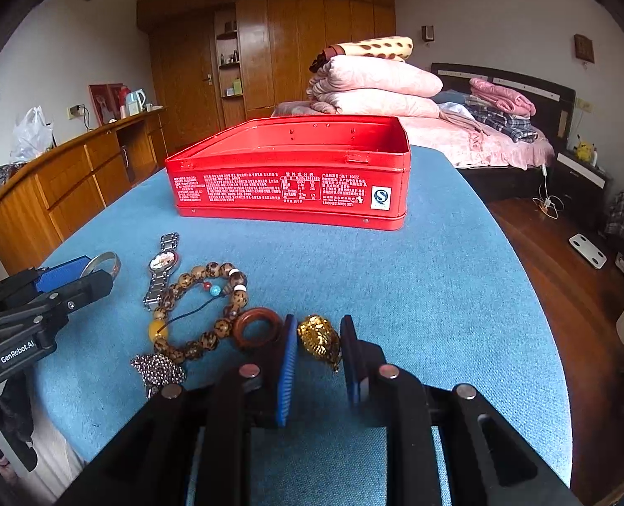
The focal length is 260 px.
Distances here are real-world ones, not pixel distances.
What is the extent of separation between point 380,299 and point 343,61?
1.185m

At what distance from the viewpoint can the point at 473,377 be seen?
10.3 centimetres

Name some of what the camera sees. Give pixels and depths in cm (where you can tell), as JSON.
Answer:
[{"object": "gold ornament", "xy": [318, 342], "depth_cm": 11.0}, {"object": "silver chain", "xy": [157, 370]}, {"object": "wooden sideboard", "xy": [68, 184]}, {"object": "open red tin", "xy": [293, 188], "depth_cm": 21.2}, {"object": "brown bead bracelet", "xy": [201, 276]}, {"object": "round table", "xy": [443, 301], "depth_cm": 14.7}]

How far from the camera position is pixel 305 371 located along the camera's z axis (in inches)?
4.66

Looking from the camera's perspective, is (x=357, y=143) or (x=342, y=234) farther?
(x=357, y=143)

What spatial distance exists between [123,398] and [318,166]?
212 mm

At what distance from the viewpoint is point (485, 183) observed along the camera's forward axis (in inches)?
47.30

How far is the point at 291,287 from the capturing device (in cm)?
16.7

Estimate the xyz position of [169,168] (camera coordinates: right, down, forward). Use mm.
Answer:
(-150, -89, 230)

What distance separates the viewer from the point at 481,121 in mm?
1271

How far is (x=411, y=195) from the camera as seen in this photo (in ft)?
0.877

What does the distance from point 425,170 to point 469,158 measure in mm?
1057

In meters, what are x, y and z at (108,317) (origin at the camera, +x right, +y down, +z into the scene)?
(-0.161, 0.049, 0.150)

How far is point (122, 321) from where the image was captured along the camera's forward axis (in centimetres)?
14.7

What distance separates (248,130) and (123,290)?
32.2cm

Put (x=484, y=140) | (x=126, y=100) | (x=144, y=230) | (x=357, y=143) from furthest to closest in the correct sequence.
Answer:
1. (x=126, y=100)
2. (x=484, y=140)
3. (x=357, y=143)
4. (x=144, y=230)

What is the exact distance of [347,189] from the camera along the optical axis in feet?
0.655
